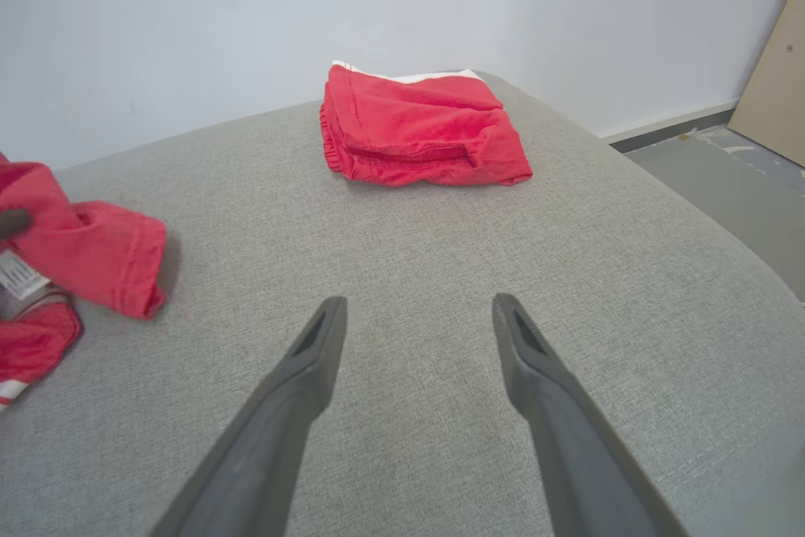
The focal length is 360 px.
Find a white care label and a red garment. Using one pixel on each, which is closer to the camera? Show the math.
White care label: pixel (22, 280), depth ~ 18.8 cm
Red garment: pixel (413, 127), depth ~ 28.1 cm
Depths: 18.8 < 28.1
Closer: white care label
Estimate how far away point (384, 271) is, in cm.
23.1
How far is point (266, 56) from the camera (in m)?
0.52
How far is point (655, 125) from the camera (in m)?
0.85
